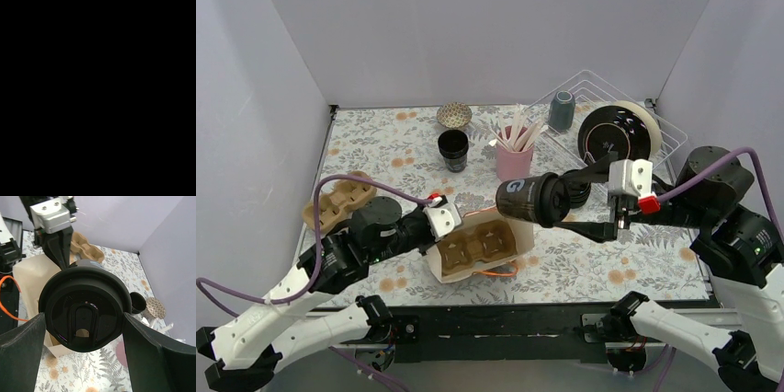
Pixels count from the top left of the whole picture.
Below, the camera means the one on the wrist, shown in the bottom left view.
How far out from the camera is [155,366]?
0.078m

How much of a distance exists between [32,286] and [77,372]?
0.327 metres

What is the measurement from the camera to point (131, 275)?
0.940 m

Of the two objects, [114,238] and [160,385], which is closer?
[160,385]

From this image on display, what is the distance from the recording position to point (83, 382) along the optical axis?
526 mm

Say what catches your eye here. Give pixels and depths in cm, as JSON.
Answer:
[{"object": "glossy black lid", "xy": [84, 319], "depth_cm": 14.8}]

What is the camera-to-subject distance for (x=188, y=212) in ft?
2.698

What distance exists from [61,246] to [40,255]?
0.088 meters

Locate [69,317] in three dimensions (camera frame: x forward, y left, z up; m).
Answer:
(0.144, 0.026, -0.021)

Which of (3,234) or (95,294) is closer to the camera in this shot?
(95,294)

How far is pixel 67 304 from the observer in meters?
0.140

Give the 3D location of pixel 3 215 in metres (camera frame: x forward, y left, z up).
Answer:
(0.725, 0.448, 0.375)

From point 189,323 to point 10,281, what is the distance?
80.2cm

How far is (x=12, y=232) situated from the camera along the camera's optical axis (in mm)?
722

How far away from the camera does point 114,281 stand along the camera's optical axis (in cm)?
14.1

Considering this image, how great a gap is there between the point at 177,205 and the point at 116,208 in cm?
33.4

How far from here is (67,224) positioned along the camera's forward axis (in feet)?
0.811

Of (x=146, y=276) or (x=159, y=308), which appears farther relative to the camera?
(x=146, y=276)
